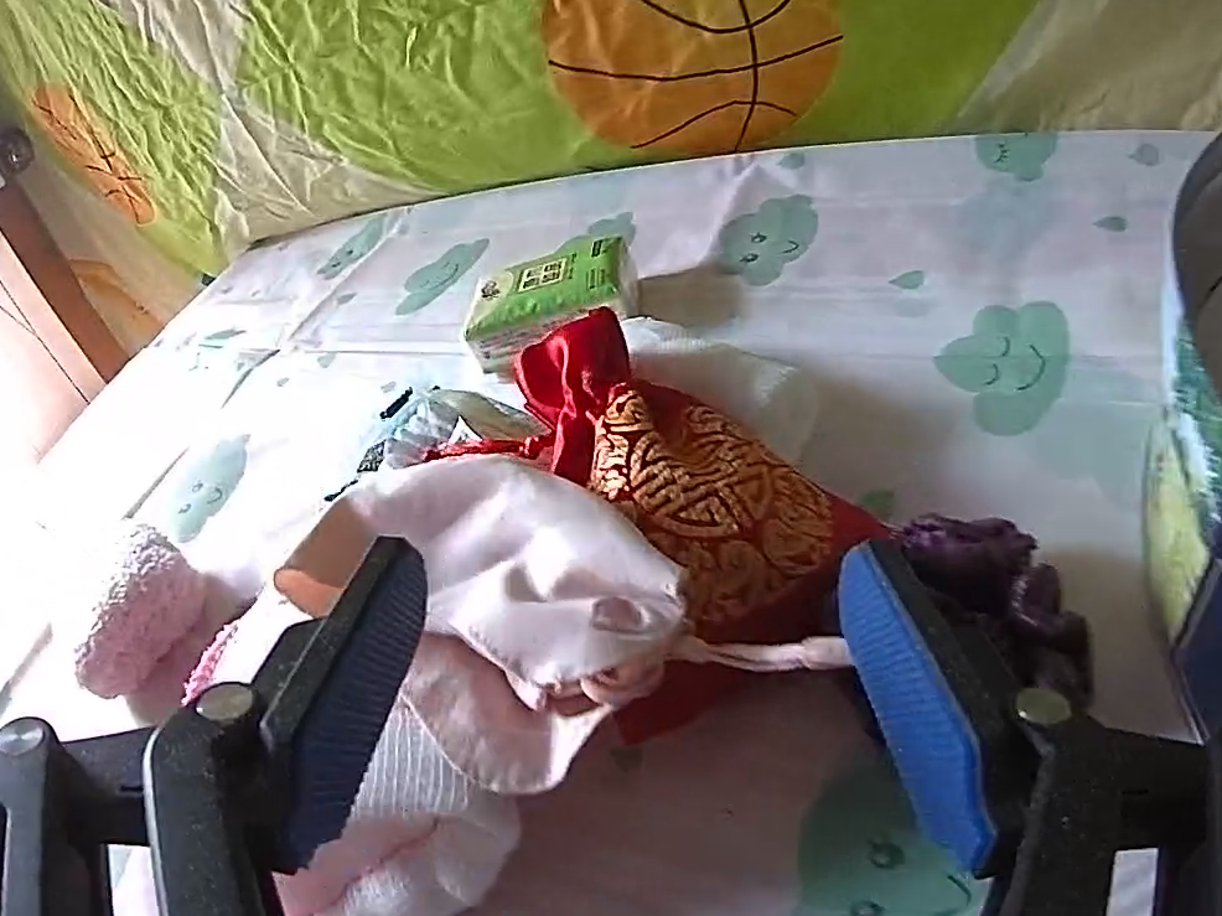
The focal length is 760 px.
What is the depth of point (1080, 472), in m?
0.18
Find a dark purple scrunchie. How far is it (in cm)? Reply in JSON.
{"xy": [1006, 578], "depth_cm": 14.6}
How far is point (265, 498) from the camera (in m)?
0.31
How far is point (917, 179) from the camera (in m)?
0.33
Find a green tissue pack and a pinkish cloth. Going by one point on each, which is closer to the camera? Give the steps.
Green tissue pack: pixel (554, 293), depth: about 30.1 cm
Pinkish cloth: pixel (536, 565), depth: about 16.0 cm
Depths: 16.0 < 30.1
Closer: pinkish cloth
